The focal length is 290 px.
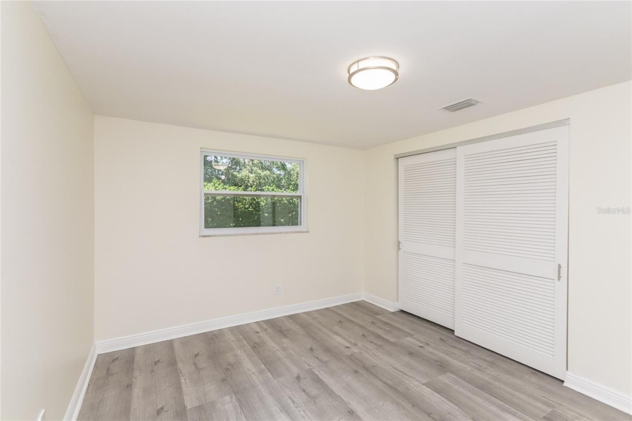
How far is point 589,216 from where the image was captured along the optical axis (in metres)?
2.29

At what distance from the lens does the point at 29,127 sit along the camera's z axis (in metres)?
1.36

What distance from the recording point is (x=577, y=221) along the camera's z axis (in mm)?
2357

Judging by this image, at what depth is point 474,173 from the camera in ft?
10.3

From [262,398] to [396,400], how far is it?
1004 millimetres

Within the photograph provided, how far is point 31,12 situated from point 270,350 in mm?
2966

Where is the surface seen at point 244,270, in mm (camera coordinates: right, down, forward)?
(-890, 752, 3678)

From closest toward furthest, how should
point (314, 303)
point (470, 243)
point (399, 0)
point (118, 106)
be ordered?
point (399, 0), point (118, 106), point (470, 243), point (314, 303)

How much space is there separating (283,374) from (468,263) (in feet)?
7.28

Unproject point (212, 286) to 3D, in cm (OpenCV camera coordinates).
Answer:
(-122, 90, 347)

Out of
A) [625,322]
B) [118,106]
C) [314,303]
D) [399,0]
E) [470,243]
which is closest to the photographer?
[399,0]

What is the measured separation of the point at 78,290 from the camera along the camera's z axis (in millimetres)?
2244

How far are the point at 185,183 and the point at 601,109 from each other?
12.5 ft

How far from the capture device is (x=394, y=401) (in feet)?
7.15

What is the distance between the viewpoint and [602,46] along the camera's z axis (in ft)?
5.54

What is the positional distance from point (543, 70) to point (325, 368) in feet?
9.28

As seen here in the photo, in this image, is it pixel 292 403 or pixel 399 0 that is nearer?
pixel 399 0

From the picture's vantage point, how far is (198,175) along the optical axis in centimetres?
338

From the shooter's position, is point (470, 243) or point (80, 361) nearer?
point (80, 361)

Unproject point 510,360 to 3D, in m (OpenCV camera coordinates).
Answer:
(1.83, 1.41, 2.77)

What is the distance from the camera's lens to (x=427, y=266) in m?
3.73

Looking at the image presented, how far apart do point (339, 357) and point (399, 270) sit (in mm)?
1691

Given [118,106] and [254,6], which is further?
[118,106]
